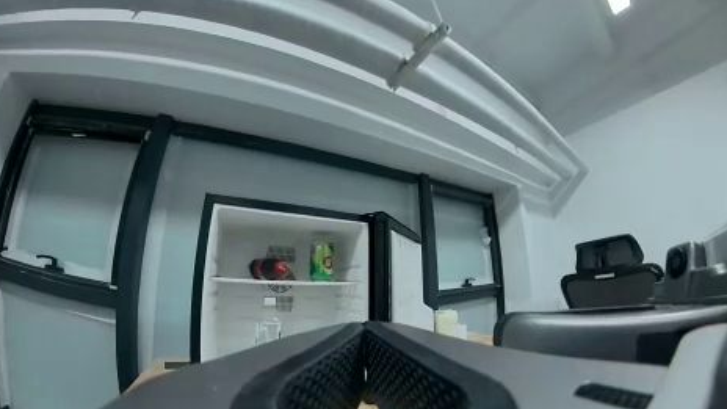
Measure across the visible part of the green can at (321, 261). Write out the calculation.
True size ≈ 10.6 cm
Endpoints: (321, 242), (321, 281)
Size in the image = 281 - 242 = 39 px
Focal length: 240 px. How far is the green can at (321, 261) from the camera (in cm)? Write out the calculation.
Depth = focal length * true size / size in the image = 240 * 10.6 / 39 = 65.2 cm
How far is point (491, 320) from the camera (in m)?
1.777
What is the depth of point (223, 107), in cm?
98.7
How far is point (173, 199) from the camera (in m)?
0.975
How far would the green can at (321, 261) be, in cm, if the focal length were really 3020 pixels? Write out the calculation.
Depth = focal length * true size / size in the image = 3020 * 10.6 / 39 = 820.8 cm
